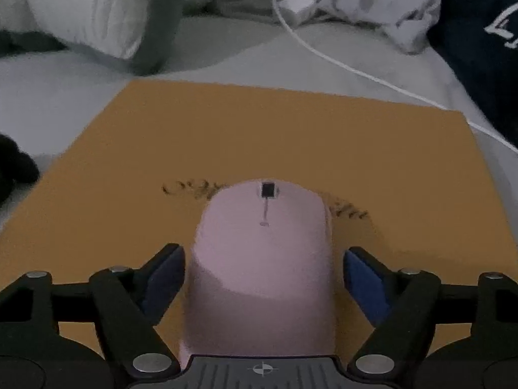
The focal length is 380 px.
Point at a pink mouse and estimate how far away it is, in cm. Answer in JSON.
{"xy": [261, 287], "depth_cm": 10.8}
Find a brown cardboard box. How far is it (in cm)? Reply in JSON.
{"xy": [132, 186], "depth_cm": 20.8}
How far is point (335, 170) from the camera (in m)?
0.22
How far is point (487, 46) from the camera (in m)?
0.42
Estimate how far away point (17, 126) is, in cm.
34.5
